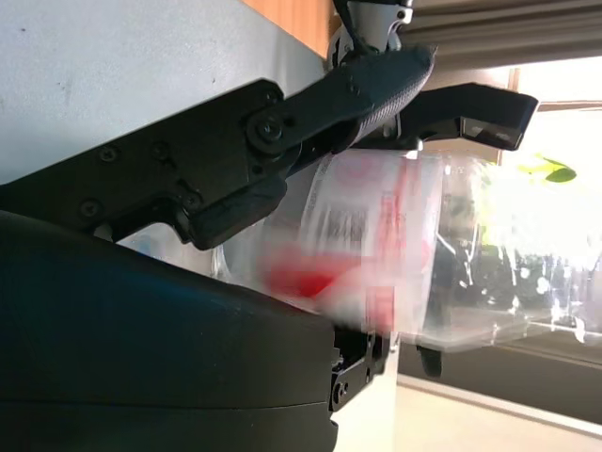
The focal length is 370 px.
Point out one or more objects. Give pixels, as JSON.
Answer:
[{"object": "bottle", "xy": [376, 227]}]

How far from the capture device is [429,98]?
0.250m

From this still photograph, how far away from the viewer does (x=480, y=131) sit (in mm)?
245
